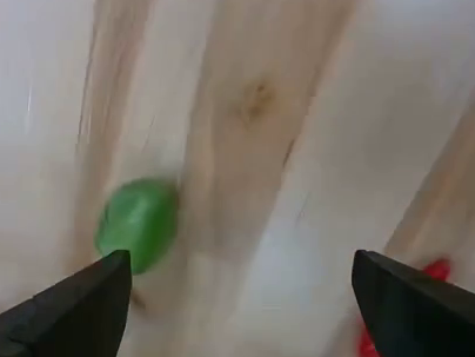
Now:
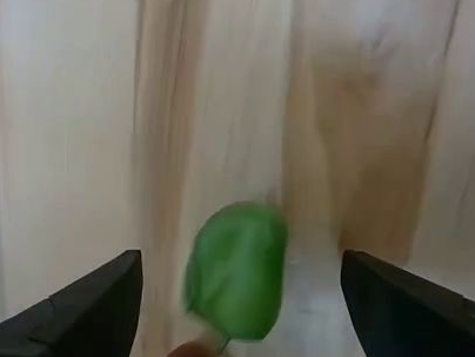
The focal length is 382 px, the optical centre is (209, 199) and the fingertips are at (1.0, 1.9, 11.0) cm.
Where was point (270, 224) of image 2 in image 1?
[159, 199]
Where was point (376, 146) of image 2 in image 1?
[250, 161]
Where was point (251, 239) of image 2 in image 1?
[144, 207]
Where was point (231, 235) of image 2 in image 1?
[131, 201]
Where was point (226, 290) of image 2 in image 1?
[122, 237]
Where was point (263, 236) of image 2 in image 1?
[153, 207]
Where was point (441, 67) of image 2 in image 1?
[301, 114]
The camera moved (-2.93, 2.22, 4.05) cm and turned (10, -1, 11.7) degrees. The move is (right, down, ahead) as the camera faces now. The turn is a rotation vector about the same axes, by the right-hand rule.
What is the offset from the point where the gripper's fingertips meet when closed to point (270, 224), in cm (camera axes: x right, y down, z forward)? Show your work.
Match in image 1: (159, 199)
Lens distortion: small
Corrected for the turn = (159, 199) rotated by (-10, 1, -11.7) degrees = (173, 276)
Disparity in x = 173 - 270 = -97 px
Pixels from centre = 173 - 209 = -36 px
Depth = (focal length * move right - pixels from centre * move ahead) / disparity = (382 * (-2.93) - (-36) * 4.05) / (-97) = (-1119.26 - (-145.8)) / (-97) = -973.46 / (-97) = 10.0 cm
Right of the camera = (x - centre x) * depth / focal length = (270 - 209) * 10.0 / 382 = 1.6 cm
Down from the camera = (y - centre y) * depth / focal length = (224 - 199) * 10.0 / 382 = 0.7 cm
From the fingertips = (right, down, depth) - fingertips = (1.6, 0.7, 10.0) - (1.0, 1.9, 11.0) = (0.6, -1.2, -1.0) cm
Would closing now pinch that exact spot? maybe
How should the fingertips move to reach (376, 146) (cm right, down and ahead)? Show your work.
Match in image 1: (250, 161)
Lens distortion: small
Corrected for the turn = (250, 161) rotated by (-10, 1, -11.7) degrees = (255, 219)
Disparity in x = 255 - 376 = -121 px
Pixels from centre = 255 - 209 = 46 px
Depth = (focal length * move right - pixels from centre * move ahead) / disparity = (382 * (-2.93) - 46 * 4.05) / (-121) = (-1119.26 - 186.3) / (-121) = -1305.56 / (-121) = 10.8 cm
Right of the camera = (x - centre x) * depth / focal length = (376 - 209) * 10.8 / 382 = 4.7 cm
Down from the camera = (y - centre y) * depth / focal length = (146 - 199) * 10.8 / 382 = -1.5 cm
From the fingertips = (right, down, depth) - fingertips = (4.7, -1.5, 10.8) - (1.0, 1.9, 11.0) = (3.7, -3.4, -0.2) cm
Would closing now pinch that exact spot? no
